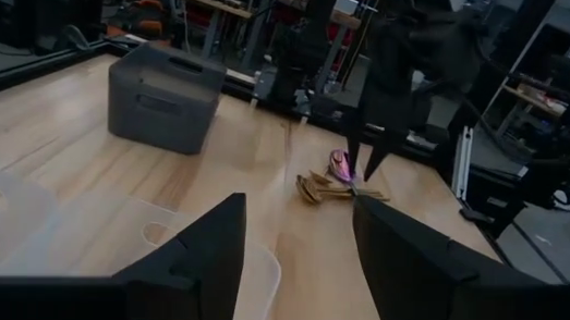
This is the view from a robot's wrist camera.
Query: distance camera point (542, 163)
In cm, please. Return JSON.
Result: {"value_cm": 72.8}
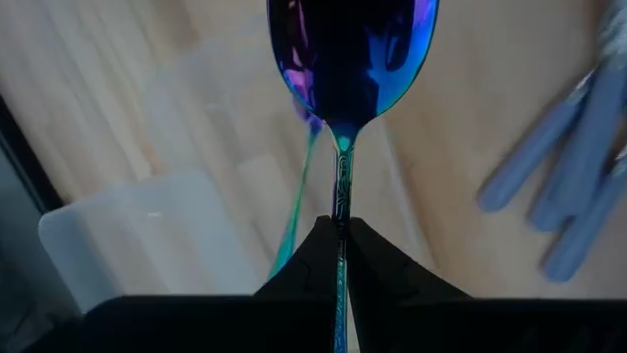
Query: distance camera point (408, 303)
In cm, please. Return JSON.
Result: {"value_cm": 5.6}
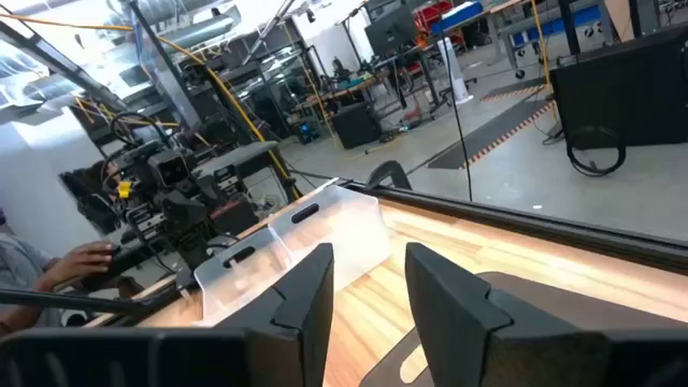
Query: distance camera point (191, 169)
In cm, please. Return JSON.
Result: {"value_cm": 59.7}
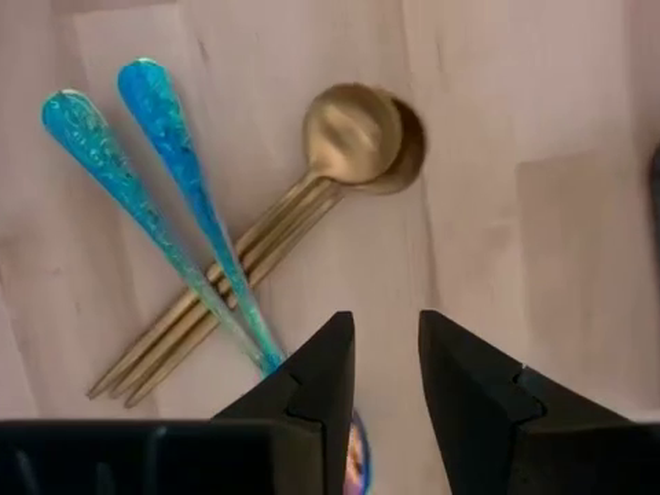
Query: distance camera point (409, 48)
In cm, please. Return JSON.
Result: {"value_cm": 19.6}
